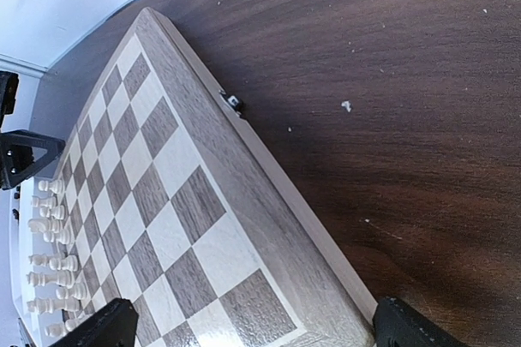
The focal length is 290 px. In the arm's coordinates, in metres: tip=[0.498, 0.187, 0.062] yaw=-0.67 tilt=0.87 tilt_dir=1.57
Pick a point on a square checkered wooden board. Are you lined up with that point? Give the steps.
Square checkered wooden board: at (162, 243)
Spot straight below the gripper: (286, 307)
Error right in the picture ~ -0.080 m
Error up in the picture ~ 0.025 m
Picture right, in the arm's axes = (cos(yaw), sin(yaw)) = (cos(-0.67), sin(-0.67)) = (0.784, -0.621)
Picture up, in the arm's axes = (-sin(yaw), cos(yaw)) = (0.621, 0.784)
Move = error right * picture right + error up * picture up = -0.080 * (0.784, -0.621) + 0.025 * (0.621, 0.784) = (-0.047, 0.069) m
New position = tip + move = (0.498, 0.187) + (-0.047, 0.069) = (0.451, 0.256) m
Distance to move = sqrt((-0.047)**2 + 0.069**2) = 0.083 m
Lined up (within 0.02 m)? 0.083 >= 0.02, so no
